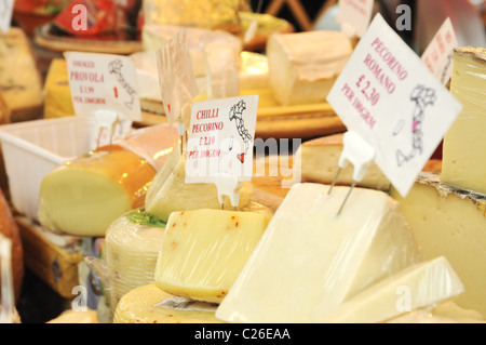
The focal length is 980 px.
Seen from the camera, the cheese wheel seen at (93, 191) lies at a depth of one thousand two hundred sixty-one millimetres.
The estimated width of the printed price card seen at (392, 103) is eighty-nine millimetres.
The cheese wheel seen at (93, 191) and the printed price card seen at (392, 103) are five hundred thirty-five millimetres apart.
